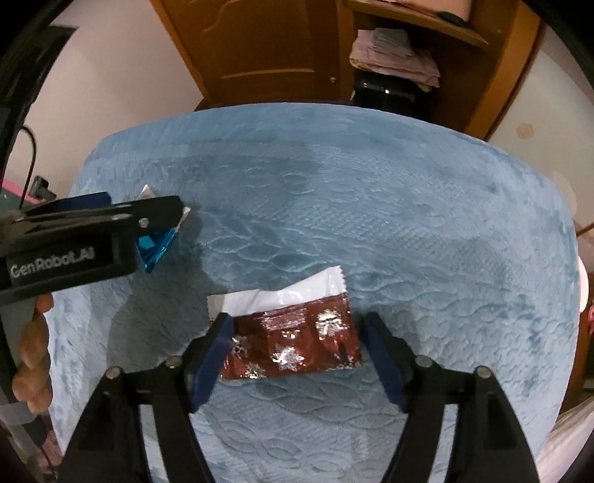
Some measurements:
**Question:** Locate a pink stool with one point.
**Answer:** There isn't a pink stool in this view.

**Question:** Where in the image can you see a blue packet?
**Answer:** (156, 249)

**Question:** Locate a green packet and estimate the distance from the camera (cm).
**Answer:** I can't spot any green packet.

